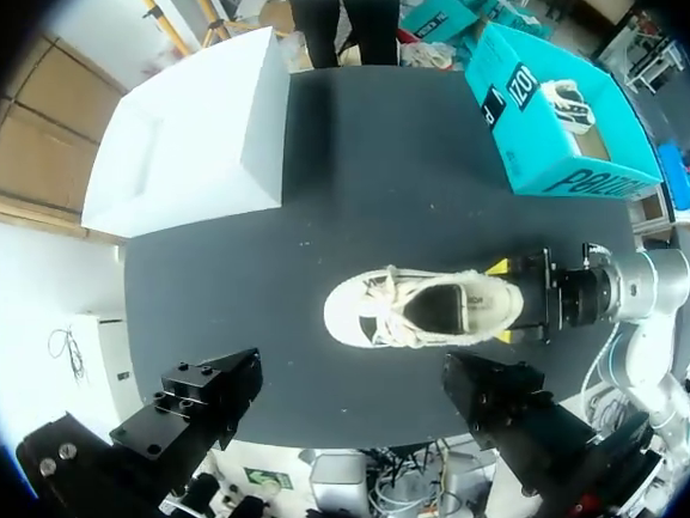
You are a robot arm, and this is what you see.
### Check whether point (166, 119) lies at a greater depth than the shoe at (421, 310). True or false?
True

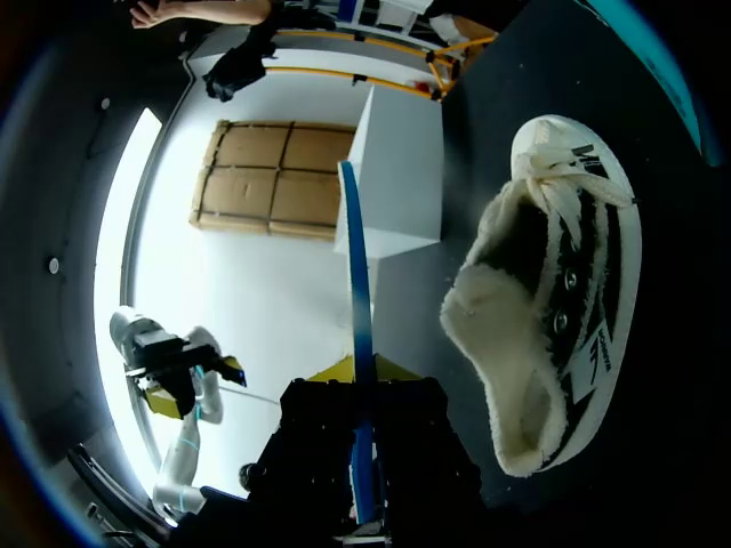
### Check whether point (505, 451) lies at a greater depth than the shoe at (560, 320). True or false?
True

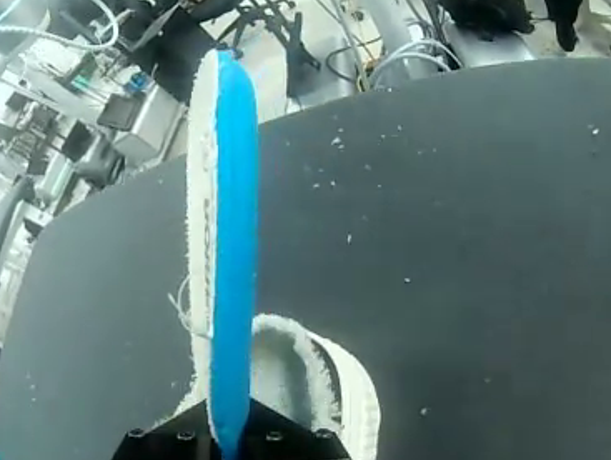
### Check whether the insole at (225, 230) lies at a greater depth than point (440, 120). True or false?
False

